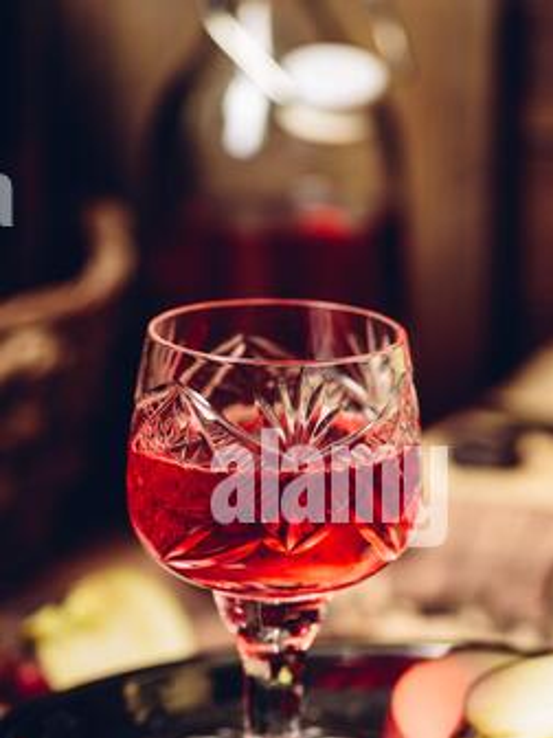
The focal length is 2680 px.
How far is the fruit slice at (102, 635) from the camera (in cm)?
85.4
